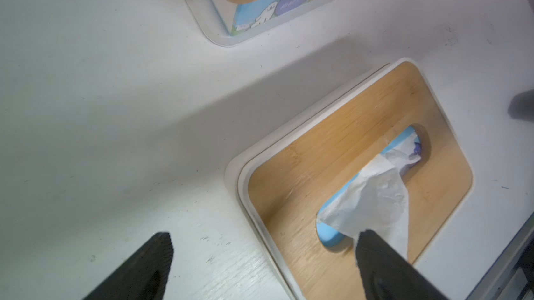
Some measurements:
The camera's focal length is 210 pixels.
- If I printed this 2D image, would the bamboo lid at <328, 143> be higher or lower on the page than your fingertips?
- higher
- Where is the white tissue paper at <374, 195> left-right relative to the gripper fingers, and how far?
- right: 7.4 cm
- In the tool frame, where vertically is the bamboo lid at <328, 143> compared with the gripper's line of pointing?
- up: 1.1 cm
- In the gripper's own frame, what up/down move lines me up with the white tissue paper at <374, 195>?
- down: 2.1 cm
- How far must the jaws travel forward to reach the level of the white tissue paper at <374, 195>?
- 4.6 cm
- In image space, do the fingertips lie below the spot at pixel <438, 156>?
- yes
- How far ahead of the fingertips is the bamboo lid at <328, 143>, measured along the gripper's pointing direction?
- 5.7 cm
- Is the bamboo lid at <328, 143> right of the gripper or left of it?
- right
